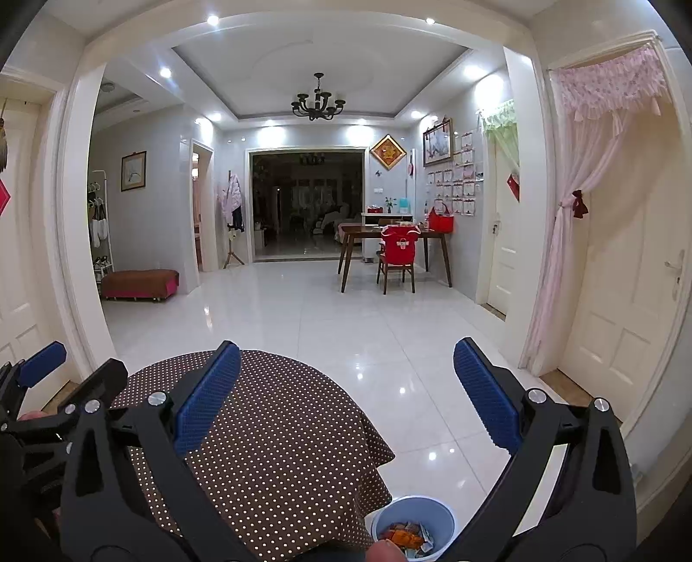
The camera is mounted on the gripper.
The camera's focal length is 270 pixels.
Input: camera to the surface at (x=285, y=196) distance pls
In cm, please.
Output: 542.9 centimeters
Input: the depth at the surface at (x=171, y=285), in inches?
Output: 110.9 inches
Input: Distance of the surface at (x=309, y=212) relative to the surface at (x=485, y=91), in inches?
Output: 166.1 inches
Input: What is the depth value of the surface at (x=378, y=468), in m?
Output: 0.903 meters
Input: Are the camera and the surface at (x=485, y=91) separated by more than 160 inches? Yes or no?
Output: No
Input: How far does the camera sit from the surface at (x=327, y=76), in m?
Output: 2.687 meters
